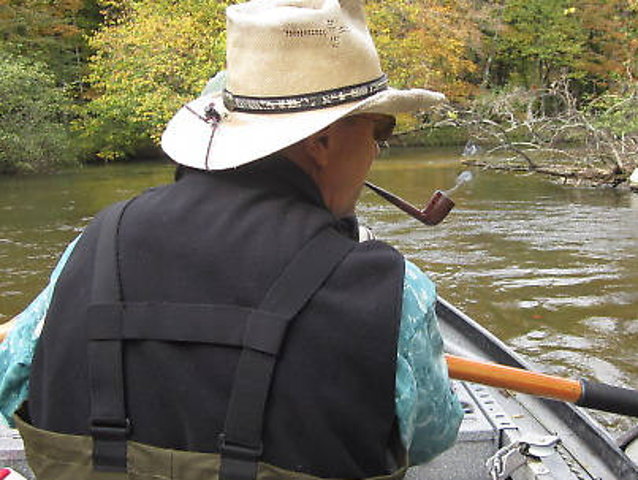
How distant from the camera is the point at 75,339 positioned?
110cm

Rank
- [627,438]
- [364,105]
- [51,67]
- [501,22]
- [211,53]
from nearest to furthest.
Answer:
1. [364,105]
2. [627,438]
3. [211,53]
4. [51,67]
5. [501,22]

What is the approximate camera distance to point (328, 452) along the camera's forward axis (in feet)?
3.42

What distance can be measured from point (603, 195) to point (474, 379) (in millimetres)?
11672

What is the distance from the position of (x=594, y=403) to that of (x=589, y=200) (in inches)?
424

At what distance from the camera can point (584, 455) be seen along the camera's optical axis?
7.19ft

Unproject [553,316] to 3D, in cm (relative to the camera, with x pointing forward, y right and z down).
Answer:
(609, 207, 67)

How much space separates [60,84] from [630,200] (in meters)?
17.6

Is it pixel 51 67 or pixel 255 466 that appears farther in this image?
pixel 51 67

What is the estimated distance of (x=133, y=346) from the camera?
107 cm

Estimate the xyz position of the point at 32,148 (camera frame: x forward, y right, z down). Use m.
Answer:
(17.97, -7.15, -2.31)

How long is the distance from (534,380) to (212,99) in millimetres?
1169

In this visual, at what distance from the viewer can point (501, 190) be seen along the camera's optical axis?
13536 mm

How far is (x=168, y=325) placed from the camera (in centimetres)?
105

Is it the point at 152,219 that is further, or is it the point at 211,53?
the point at 211,53

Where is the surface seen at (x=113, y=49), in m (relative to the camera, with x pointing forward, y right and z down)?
(16.21, -4.69, -4.35)

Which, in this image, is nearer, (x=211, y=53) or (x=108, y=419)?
(x=108, y=419)

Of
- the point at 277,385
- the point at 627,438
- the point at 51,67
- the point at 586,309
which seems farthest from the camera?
the point at 51,67

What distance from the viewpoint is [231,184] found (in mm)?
1171

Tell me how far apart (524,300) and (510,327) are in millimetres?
763

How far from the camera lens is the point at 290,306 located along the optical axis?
1.01m

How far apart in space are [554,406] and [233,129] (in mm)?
1778

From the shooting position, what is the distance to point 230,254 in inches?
41.4
